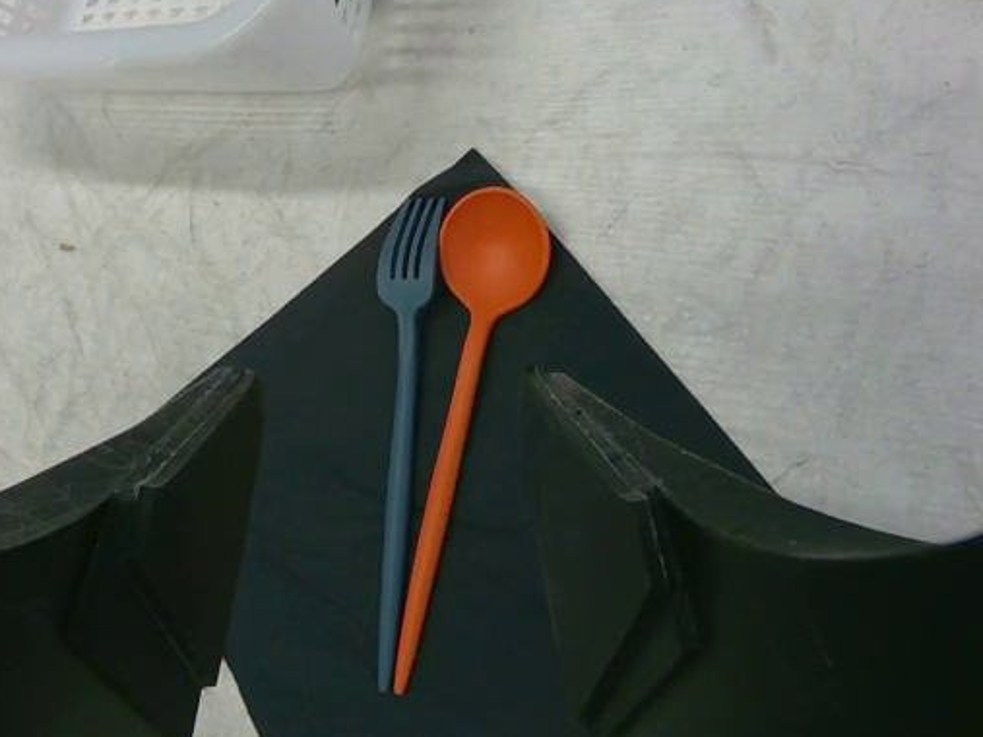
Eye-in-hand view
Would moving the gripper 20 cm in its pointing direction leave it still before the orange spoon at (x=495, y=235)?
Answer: nope
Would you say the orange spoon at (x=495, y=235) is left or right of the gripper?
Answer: I'd say right.
